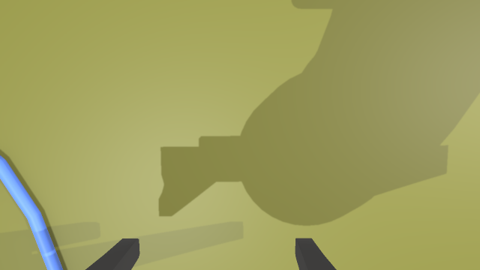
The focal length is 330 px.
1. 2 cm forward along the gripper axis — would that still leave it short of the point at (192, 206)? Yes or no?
Yes
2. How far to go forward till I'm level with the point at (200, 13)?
3.6 cm ahead.
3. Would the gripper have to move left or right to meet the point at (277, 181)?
Right, no doubt.
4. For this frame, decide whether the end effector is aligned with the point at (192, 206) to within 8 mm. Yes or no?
No
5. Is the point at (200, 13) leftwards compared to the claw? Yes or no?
Yes
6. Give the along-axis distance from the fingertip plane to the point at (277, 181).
About 3.4 cm.
